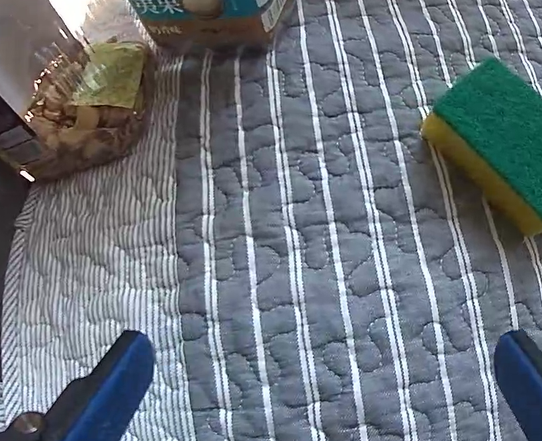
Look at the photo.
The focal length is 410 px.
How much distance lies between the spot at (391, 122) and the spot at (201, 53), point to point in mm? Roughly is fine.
131 mm
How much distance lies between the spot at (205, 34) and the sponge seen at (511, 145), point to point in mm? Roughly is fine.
186 mm
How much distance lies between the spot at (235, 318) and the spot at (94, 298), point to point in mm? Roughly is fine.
82 mm
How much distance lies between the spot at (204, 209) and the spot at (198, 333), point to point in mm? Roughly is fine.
65 mm
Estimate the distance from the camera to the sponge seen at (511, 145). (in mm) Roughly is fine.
That's 174 mm.
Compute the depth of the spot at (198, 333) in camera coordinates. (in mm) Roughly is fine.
That's 194 mm.
